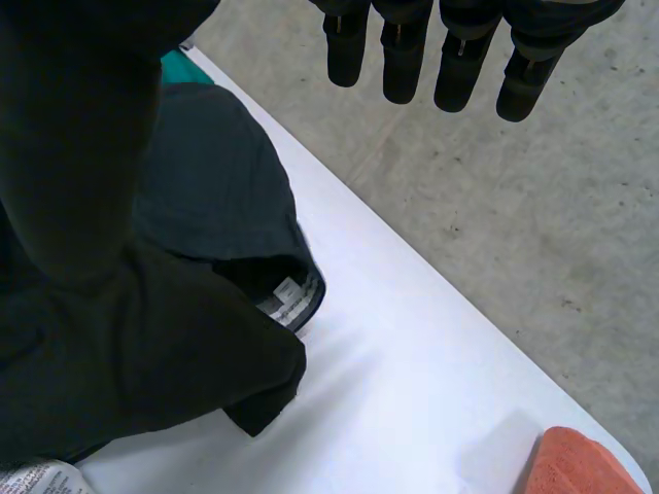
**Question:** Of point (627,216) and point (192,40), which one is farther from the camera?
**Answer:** Point (192,40).

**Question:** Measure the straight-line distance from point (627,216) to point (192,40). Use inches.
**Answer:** Estimated: 37.1 inches.

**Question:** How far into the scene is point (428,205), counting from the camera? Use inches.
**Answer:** 28.2 inches or so.

